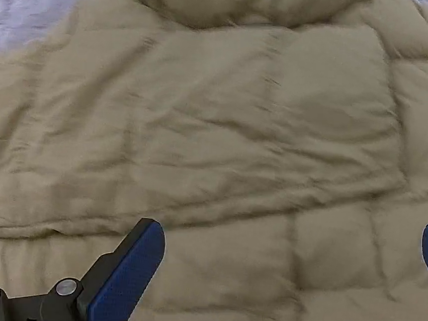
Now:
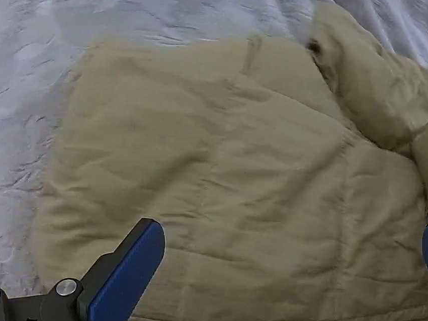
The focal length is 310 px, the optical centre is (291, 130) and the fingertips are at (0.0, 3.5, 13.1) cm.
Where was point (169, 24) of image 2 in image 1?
[42, 26]
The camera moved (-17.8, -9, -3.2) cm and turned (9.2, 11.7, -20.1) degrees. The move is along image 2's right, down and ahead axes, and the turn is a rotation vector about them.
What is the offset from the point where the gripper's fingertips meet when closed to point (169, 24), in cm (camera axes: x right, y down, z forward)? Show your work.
In image 1: (42, 26)
Lens distortion: too large to triangulate
Depth by eye ≈ 26.0 cm
Right of the camera ≈ -11.3 cm
Down from the camera ≈ -9.8 cm
From the fingertips = (right, down, depth) - fingertips = (-11.3, -9.8, 26.0) - (0.0, 3.5, 13.1) = (-11.3, -13.3, 12.9) cm
Between the fingers? no
